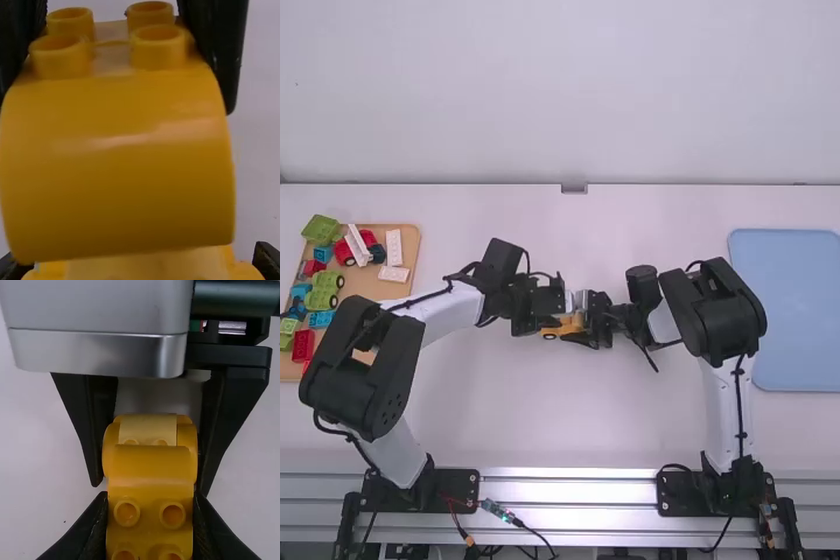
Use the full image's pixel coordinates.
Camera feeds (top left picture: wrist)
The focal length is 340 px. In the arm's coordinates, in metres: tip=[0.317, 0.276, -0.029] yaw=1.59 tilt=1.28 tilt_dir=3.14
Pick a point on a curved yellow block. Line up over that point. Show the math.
Curved yellow block: pixel (115, 161)
Where the gripper would land: (144, 263)
Gap right in the image ≈ -0.007 m
Gap up in the image ≈ -0.014 m (measured in the arm's xy plane; from this camera angle, the point appears above the landing spot)
Image right, in the arm's axes = (cos(yaw), sin(yaw)) = (cos(1.59), sin(1.59)) = (-0.019, 1.000)
Image up, in the arm's axes = (-sin(yaw), cos(yaw)) = (-1.000, -0.019)
Move = gap right × image right + gap up × image up = -0.007 × (-0.019, 1.000) + (-0.014) × (-1.000, -0.019) = (0.014, -0.007) m
Goal = tip + move = (0.317, 0.276) + (0.014, -0.007) = (0.331, 0.269) m
Length of the move = √(0.014² + (-0.007)²) = 0.016 m
Lined up to begin with (within 0.02 m)? 0.016 < 0.02, so yes
